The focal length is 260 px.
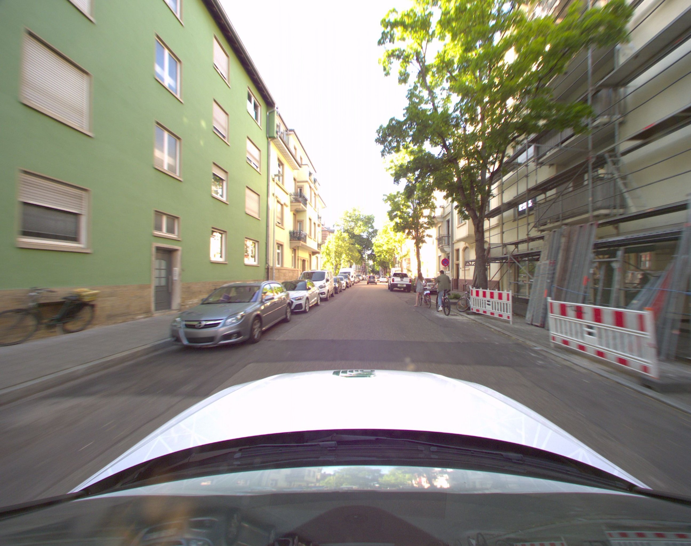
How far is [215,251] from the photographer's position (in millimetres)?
12773

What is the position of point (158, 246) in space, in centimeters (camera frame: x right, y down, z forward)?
(-657, -85, 884)

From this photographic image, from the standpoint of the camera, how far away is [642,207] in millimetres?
7242

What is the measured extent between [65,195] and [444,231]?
27.1 meters

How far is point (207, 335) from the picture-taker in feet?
17.2

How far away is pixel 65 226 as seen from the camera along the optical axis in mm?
6338

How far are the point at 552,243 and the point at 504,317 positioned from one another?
2760 millimetres

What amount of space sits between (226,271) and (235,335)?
8501mm

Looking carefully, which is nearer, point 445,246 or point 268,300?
point 268,300

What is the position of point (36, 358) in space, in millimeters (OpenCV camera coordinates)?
(-5587, 1523, 4597)

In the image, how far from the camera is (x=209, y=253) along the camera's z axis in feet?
38.1

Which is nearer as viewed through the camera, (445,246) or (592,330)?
(592,330)

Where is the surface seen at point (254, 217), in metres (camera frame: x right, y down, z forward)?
(-5.91, -3.31, 15.99)

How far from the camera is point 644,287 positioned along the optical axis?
541cm

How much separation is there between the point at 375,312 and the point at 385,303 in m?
3.47

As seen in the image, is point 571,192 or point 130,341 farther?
point 571,192

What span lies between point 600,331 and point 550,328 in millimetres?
1306

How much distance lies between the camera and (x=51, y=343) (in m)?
5.41

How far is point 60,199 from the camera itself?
20.2ft

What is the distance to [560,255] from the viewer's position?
25.0 ft

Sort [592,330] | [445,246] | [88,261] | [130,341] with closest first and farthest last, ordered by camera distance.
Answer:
[592,330] < [130,341] < [88,261] < [445,246]

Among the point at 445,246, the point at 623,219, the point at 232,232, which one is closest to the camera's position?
the point at 623,219

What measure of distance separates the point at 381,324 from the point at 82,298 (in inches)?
303
